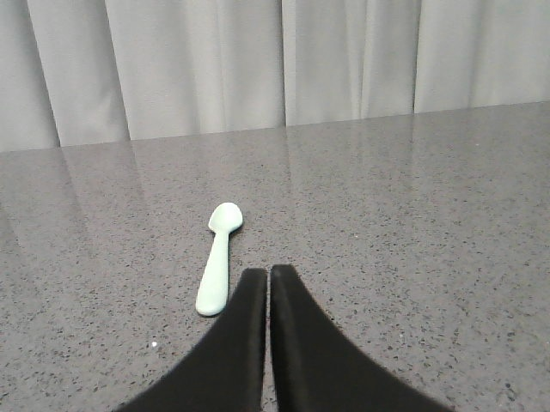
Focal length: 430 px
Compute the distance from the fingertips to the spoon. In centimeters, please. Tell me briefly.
approx 28.8 cm
